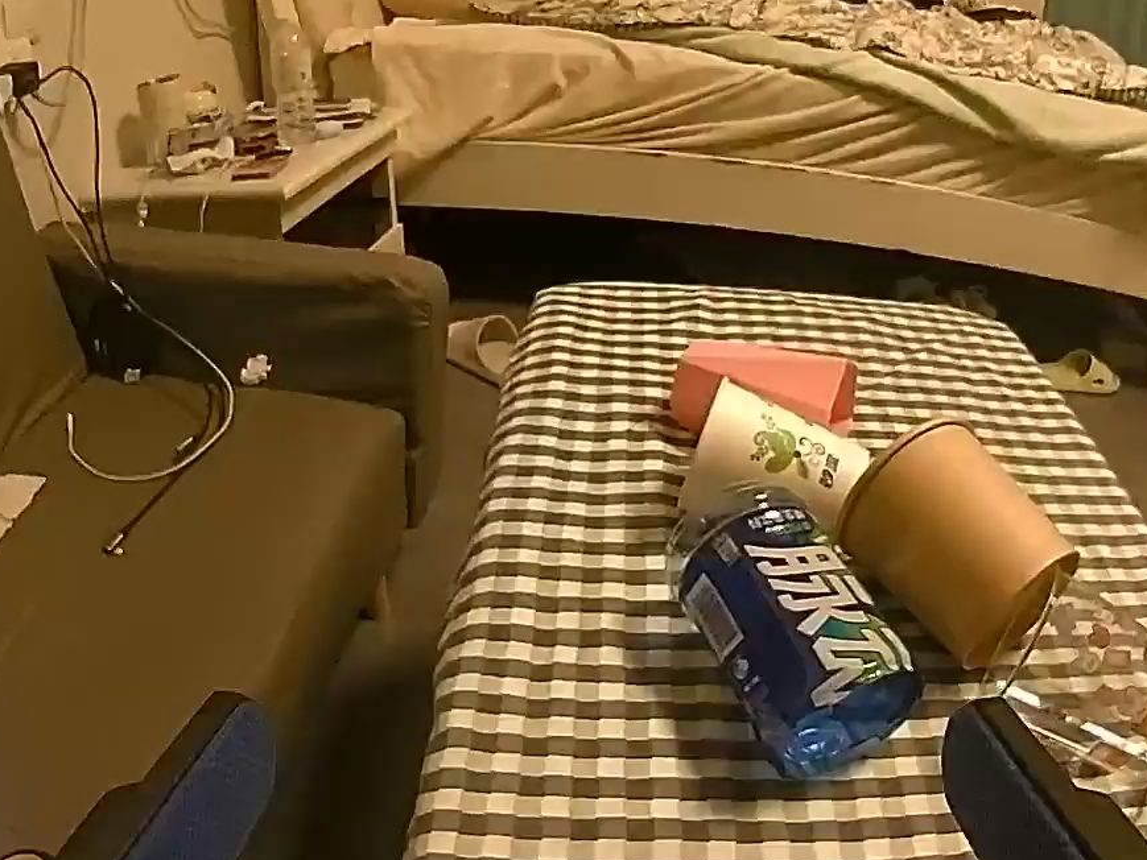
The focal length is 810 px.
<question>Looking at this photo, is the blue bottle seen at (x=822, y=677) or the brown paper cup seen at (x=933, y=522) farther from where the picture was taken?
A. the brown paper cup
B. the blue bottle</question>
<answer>A</answer>
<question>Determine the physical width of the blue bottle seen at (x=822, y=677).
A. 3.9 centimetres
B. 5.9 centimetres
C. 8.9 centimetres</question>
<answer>B</answer>
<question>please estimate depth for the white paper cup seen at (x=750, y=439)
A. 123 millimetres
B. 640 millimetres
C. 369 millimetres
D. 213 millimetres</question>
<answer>C</answer>
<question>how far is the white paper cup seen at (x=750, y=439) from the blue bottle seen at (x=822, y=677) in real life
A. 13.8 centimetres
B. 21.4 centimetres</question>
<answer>A</answer>
